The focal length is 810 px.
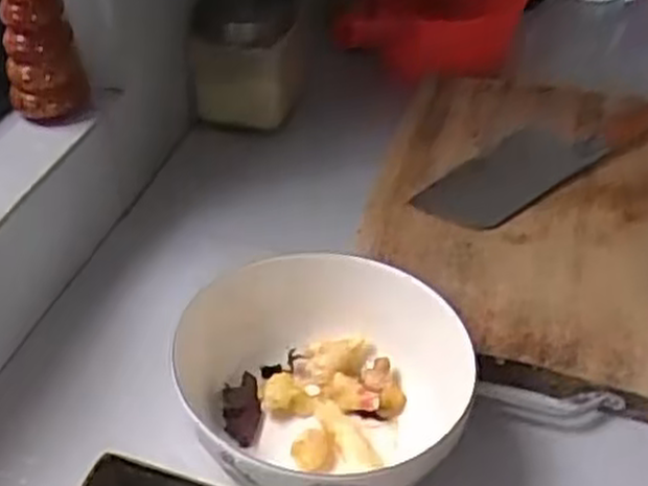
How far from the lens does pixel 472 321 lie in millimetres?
695

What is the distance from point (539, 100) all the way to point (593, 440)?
0.456 metres

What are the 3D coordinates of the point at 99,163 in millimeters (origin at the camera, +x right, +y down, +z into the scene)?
(-225, -80, 788)

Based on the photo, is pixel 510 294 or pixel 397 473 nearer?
pixel 397 473

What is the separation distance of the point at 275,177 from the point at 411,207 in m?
0.200

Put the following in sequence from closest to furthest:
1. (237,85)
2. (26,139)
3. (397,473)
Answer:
(397,473) < (26,139) < (237,85)

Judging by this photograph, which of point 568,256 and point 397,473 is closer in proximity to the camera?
point 397,473

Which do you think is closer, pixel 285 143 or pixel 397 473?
pixel 397 473

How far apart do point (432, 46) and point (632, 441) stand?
1.909ft

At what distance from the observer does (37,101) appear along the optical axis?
0.710 metres

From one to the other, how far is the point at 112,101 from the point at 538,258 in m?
0.411

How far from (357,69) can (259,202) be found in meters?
0.205

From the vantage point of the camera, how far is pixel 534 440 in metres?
0.647

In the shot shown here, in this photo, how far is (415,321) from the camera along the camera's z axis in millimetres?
637

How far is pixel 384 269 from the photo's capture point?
0.643 m

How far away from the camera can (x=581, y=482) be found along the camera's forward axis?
0.647 meters

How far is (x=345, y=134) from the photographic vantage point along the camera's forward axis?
1009 mm

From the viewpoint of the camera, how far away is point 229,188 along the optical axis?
91.0 centimetres

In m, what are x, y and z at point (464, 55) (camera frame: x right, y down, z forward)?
(0.177, -0.246, 1.117)

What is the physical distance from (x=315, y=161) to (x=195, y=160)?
0.154 m

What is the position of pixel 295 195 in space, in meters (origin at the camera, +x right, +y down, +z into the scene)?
(-0.036, -0.055, 0.957)

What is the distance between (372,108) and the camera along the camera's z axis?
102.7 centimetres

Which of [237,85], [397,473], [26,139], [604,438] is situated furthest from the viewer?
[237,85]
